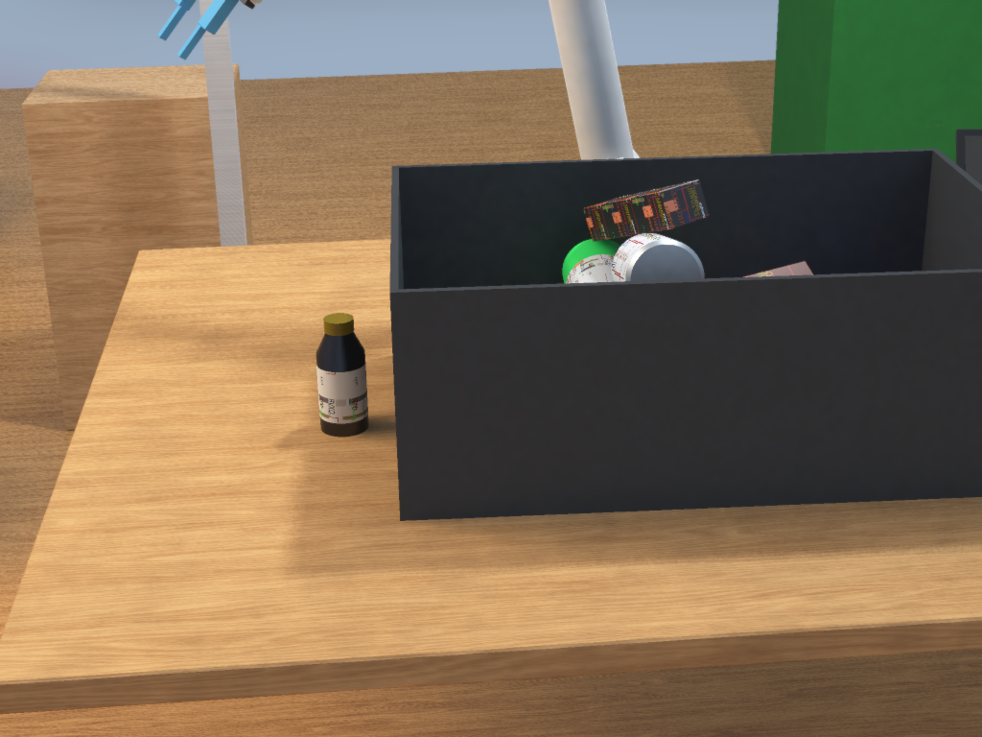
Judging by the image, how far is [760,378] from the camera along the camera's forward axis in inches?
54.98

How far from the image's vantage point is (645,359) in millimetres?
1383

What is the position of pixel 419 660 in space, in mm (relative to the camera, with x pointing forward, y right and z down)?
(1232, -56, 228)

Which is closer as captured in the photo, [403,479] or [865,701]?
[403,479]

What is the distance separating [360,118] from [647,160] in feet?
12.385

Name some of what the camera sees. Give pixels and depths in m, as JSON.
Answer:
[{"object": "bottle", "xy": [341, 378], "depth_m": 1.573}]

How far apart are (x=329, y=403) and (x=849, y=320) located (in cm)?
52.4

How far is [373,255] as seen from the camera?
2121 millimetres

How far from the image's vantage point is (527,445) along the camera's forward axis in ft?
4.625

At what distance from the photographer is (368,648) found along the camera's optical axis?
124.0 centimetres

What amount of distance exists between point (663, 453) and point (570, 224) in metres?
0.406

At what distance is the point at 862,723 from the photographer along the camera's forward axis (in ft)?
7.136

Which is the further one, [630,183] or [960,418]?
[630,183]

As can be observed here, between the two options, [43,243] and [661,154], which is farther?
[661,154]

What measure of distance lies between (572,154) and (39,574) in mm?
3709

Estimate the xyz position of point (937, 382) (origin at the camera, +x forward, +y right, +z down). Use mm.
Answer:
(1407, 397, 12)

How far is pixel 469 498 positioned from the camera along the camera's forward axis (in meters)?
1.427

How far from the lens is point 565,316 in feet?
4.474
